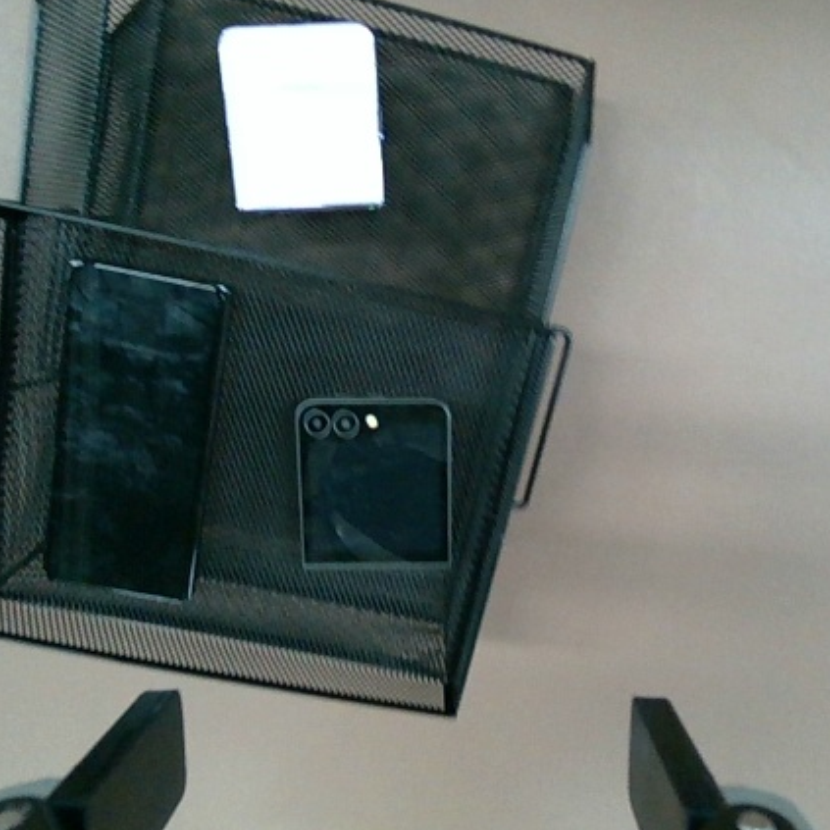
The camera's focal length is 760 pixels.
Gripper needs to face the long black slab phone located at 130,432. What's the shift across and up/down?
a. right by 143 mm, then down by 40 mm
b. left by 143 mm, then down by 40 mm
c. left by 143 mm, then up by 40 mm
d. right by 143 mm, then up by 40 mm
c
Would the gripper still be short of the small squarish black phone located at 373,481 after advancing 150 mm in the direction it points?
a. Yes
b. No
a
Is the lavender-white phone located at 303,114 inside 550 mm of the manipulator's finger tips?
a. Yes
b. No
a
